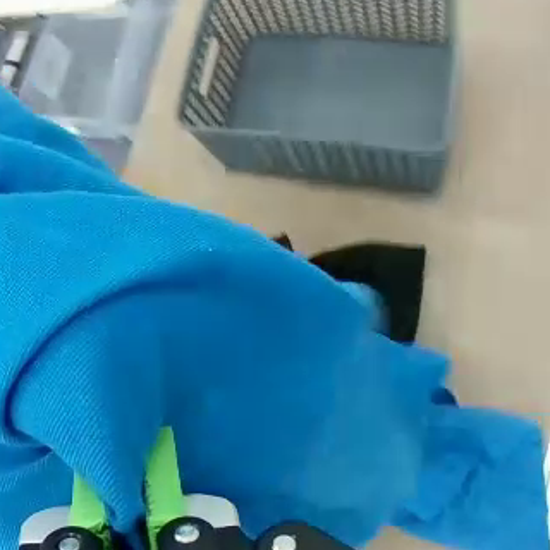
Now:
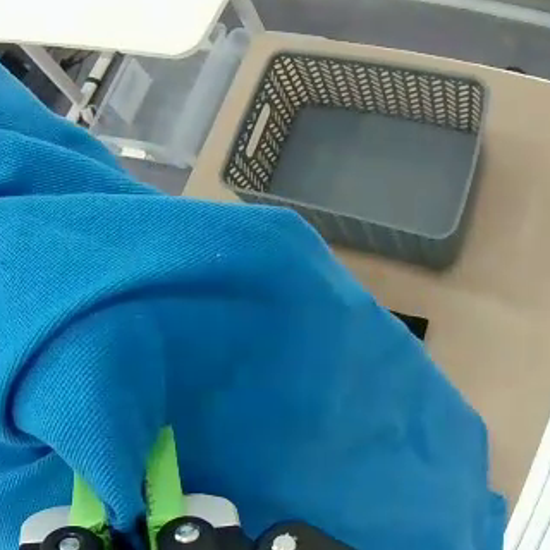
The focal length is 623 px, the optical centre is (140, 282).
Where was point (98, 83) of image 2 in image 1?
[17, 65]
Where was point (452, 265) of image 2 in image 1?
[441, 186]
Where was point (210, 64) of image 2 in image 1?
[132, 31]
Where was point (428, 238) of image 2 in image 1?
[418, 153]
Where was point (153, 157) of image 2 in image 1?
[86, 132]
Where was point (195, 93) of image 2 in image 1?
[120, 60]
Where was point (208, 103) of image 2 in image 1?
[136, 68]
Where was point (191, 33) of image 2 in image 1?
out of view
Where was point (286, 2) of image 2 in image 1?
out of view
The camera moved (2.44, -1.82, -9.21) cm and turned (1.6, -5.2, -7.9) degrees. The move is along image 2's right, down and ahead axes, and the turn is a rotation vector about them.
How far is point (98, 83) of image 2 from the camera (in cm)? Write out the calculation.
In image 1: (17, 65)
Lens distortion: too large to triangulate
Depth by eye: about 236.3 cm
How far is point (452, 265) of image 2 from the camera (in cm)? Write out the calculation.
In image 1: (441, 186)
Lens distortion: too large to triangulate
Depth by eye: about 71.5 cm
